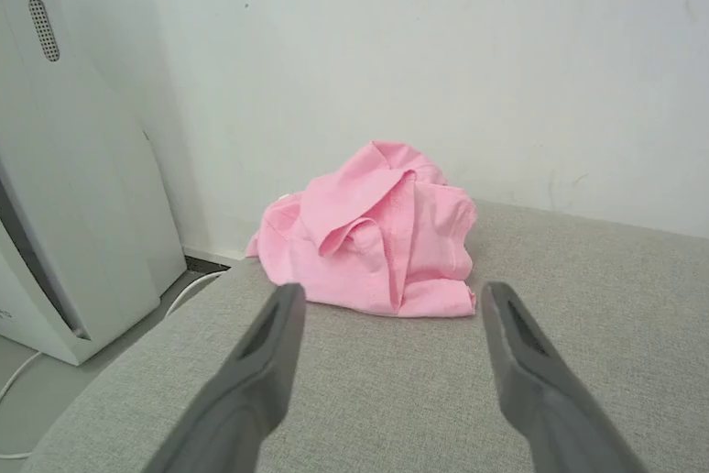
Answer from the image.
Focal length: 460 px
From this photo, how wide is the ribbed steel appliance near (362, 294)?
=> No ribbed steel appliance visible
Give a pixel on a white appliance, and its distance along the optical axis in centimetres.
=> (10, 188), 64.5 centimeters
I'm curious how wide the garment near (366, 233) is.
=> 19.8 centimeters
